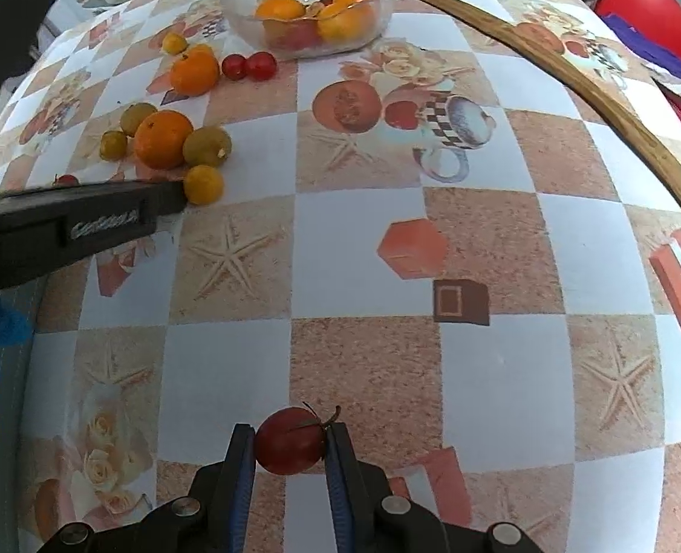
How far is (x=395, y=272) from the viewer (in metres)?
0.165

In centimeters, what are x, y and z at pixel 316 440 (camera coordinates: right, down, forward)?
(-0.7, 5.0, 10.7)

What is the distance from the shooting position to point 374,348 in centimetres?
15.3

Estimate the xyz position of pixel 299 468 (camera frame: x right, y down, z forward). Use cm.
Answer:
(-1.2, 6.0, 10.5)

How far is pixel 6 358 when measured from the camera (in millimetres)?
150

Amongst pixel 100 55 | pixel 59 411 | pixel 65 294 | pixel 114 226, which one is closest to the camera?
pixel 114 226

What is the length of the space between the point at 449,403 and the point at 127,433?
0.150m

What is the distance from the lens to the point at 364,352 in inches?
6.00

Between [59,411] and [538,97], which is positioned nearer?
[59,411]

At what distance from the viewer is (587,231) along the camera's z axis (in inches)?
6.49

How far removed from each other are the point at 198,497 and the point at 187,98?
26.2cm

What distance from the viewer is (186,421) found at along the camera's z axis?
147 millimetres

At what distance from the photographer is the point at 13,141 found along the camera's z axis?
28.1 centimetres

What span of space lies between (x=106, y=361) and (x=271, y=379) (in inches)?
3.66

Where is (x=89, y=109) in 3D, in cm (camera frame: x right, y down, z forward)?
(-22.0, -17.0, 26.4)

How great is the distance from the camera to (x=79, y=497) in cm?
13.3

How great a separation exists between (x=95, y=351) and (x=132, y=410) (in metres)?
0.043

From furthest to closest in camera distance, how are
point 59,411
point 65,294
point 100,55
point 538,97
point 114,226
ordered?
point 100,55 → point 538,97 → point 65,294 → point 59,411 → point 114,226

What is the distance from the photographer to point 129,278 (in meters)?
0.180

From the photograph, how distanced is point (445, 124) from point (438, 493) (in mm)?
188

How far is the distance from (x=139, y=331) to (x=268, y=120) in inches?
5.70

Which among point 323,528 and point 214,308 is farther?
point 214,308

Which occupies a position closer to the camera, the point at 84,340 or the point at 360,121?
the point at 84,340
